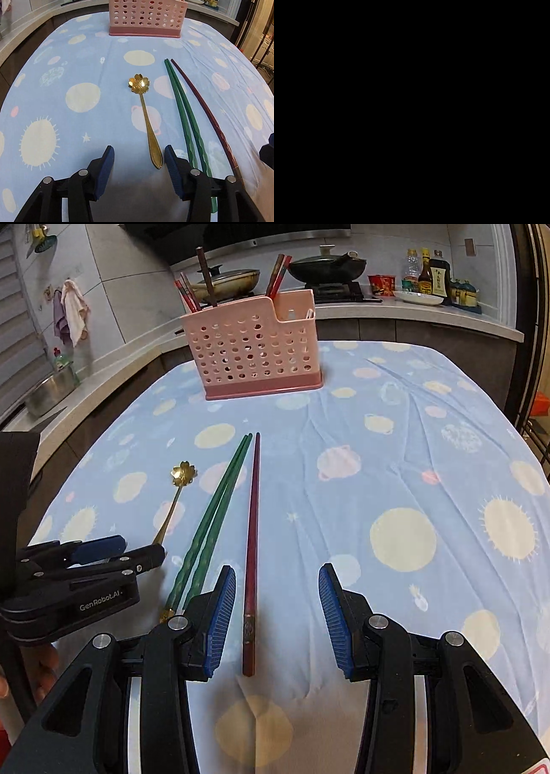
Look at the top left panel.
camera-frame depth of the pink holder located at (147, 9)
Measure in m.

Approx. 0.212 metres

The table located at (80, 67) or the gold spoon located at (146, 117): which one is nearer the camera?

The gold spoon

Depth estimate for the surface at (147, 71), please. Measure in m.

Approx. 0.191 metres

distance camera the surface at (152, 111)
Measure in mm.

Approx. 151 millimetres

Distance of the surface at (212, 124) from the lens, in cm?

Approx. 14.5 centimetres

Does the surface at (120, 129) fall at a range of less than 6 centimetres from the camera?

No

